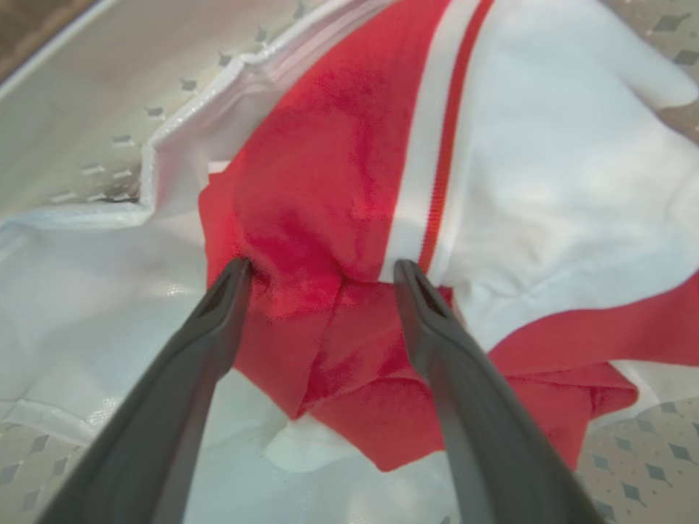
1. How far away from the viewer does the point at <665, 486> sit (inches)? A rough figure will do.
6 inches
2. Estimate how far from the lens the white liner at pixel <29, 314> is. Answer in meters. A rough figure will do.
0.10 meters
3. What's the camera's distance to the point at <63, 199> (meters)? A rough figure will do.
0.09 meters
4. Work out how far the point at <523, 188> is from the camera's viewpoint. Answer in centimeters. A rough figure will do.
10 centimeters
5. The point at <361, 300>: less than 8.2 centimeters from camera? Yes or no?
no
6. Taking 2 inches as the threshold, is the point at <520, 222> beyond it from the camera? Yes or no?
yes
